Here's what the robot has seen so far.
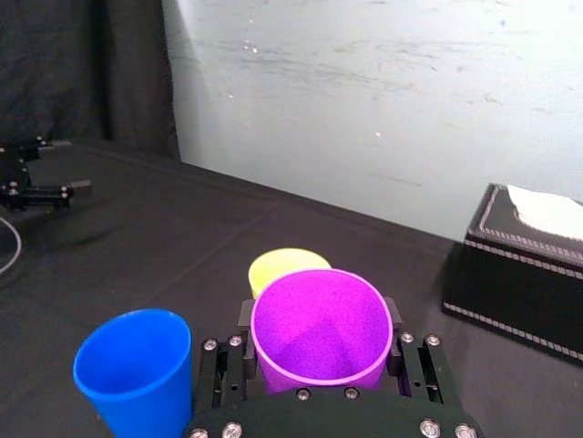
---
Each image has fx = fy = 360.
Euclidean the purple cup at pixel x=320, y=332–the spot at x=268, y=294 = 3.9 centimeters
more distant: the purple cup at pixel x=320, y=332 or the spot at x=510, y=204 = the spot at x=510, y=204
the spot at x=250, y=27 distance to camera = 78.9 centimeters
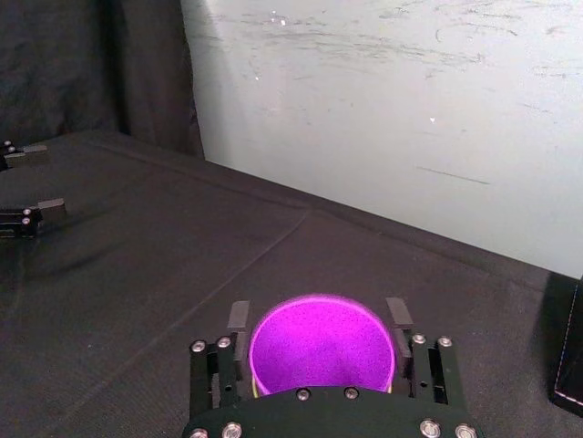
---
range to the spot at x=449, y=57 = 53.6 centimeters
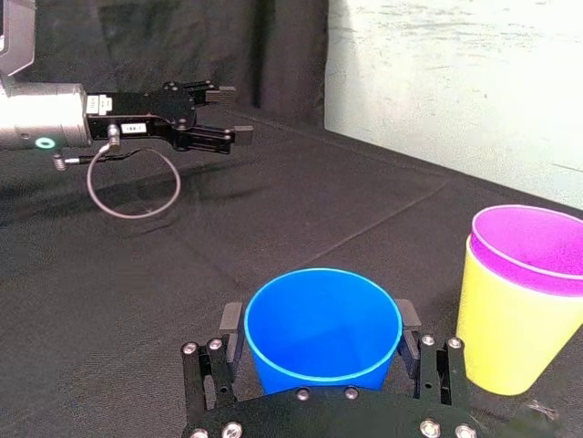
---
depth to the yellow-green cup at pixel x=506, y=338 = 17.6 centimeters
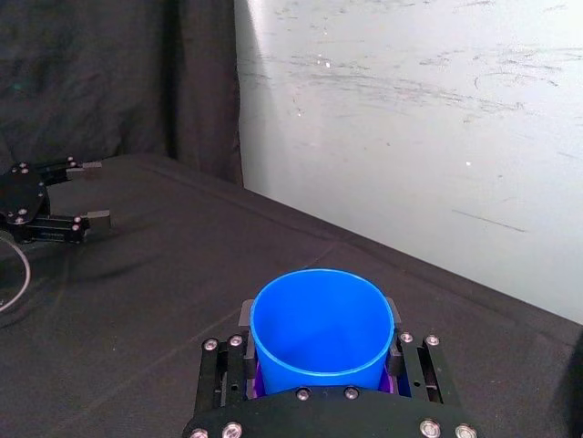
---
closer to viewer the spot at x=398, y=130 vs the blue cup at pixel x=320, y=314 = the blue cup at pixel x=320, y=314
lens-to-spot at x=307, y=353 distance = 19.3 centimeters
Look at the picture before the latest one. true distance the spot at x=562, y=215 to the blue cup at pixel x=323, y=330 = 14.1 centimeters
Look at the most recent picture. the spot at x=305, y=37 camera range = 74.9 centimeters
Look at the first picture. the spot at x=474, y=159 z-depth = 64.7 centimeters
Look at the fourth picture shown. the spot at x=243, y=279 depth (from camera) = 38.8 centimeters
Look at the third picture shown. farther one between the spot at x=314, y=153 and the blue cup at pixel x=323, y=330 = the spot at x=314, y=153
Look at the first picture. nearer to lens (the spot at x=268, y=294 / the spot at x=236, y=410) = the spot at x=236, y=410
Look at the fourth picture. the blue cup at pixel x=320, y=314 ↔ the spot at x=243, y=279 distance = 21.4 centimeters
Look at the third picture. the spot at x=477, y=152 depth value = 70.8 centimeters
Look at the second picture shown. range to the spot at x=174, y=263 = 36.8 centimeters
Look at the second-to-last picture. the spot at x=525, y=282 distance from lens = 15.6 centimeters
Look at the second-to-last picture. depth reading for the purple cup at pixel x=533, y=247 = 20.3 centimeters
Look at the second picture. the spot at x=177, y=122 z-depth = 79.4 centimeters
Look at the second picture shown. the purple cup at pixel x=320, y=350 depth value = 19.2 centimeters
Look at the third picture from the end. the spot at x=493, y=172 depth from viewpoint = 56.9 centimeters
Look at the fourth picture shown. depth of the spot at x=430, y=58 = 58.0 centimeters
